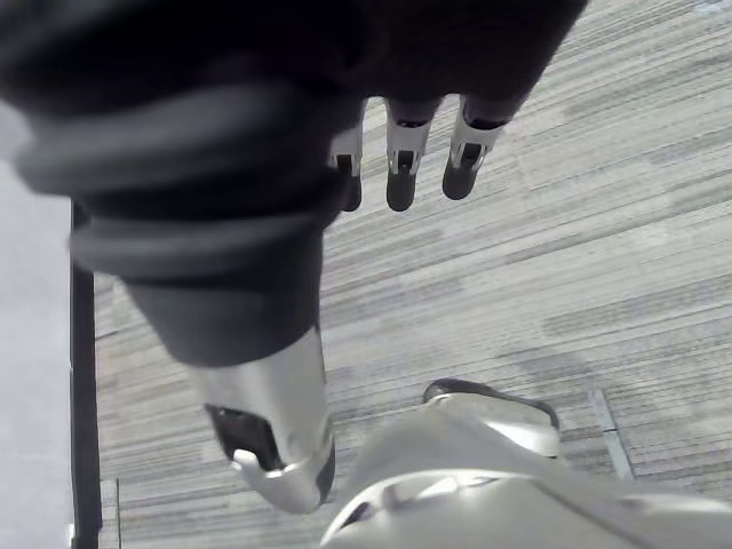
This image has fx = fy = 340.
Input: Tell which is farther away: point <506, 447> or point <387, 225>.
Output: point <387, 225>
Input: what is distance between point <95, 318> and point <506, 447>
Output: 1.032 meters
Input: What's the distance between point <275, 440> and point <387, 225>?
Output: 0.645 meters
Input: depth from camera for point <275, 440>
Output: 0.073 meters
